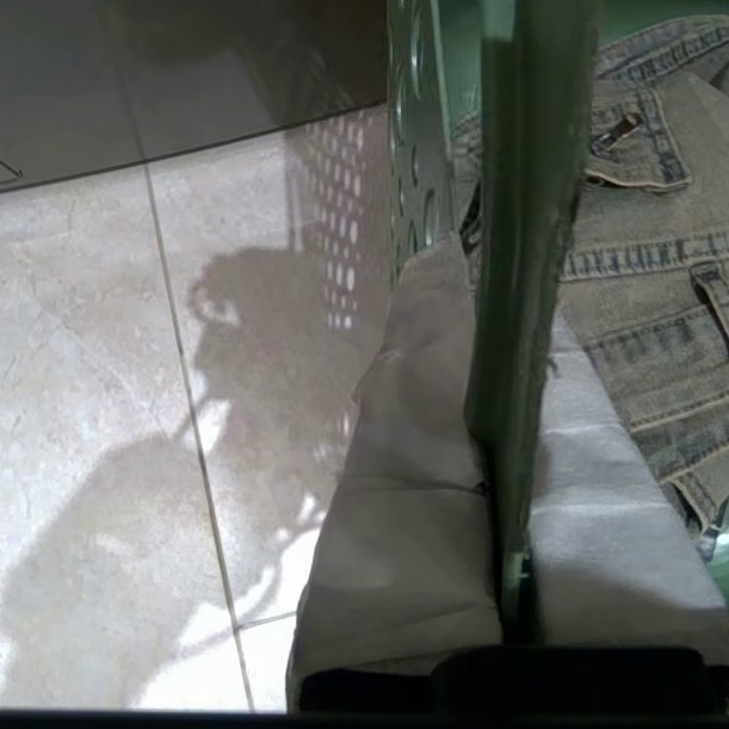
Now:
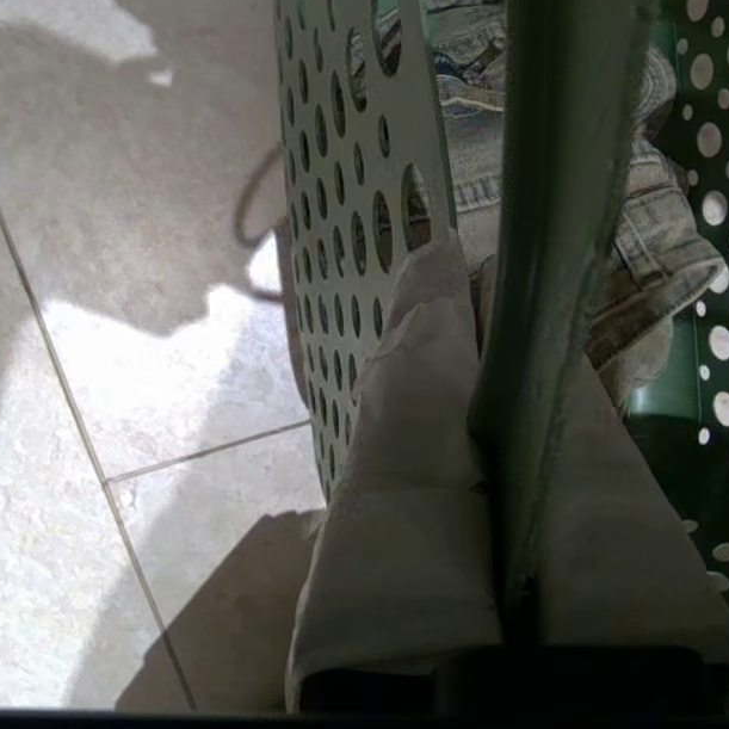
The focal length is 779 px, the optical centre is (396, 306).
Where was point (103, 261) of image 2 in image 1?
[258, 449]
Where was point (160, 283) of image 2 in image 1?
[298, 467]
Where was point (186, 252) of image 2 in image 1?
[318, 445]
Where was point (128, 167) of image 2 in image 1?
[284, 382]
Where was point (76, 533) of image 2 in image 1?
[208, 674]
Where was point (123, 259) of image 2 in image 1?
[273, 448]
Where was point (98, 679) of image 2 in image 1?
out of view
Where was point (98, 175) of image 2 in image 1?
[263, 387]
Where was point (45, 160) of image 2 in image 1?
[229, 374]
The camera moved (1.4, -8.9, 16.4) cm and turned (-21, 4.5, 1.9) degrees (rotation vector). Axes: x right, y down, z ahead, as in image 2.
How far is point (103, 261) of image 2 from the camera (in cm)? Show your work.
In image 1: (258, 449)
Lens distortion: small
Corrected for the turn = (258, 449) rotated by (21, -4.5, -1.9) degrees = (193, 166)
Parallax in y = 166 − 261 = -95 px
Pixels from centre = 166 − 306 = -140 px
Depth = (focal length × move down − pixels from centre × move ahead) / parallax = (779 × (-8.9) − (-140) × 16.4) / (-95) = (-6933.1 − (-2296)) / (-95) = -4637.1 / (-95) = 48.8 cm
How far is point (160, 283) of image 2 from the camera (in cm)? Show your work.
In image 1: (298, 467)
Lens distortion: small
Corrected for the turn = (298, 467) rotated by (21, -4.5, -1.9) degrees = (236, 182)
Parallax in y = 182 − 283 = -101 px
Pixels from centre = 182 − 306 = -124 px
Depth = (focal length × move down − pixels from centre × move ahead) / parallax = (779 × (-8.9) − (-124) × 16.4) / (-101) = (-6933.1 − (-2033.6)) / (-101) = -4899.5 / (-101) = 48.5 cm
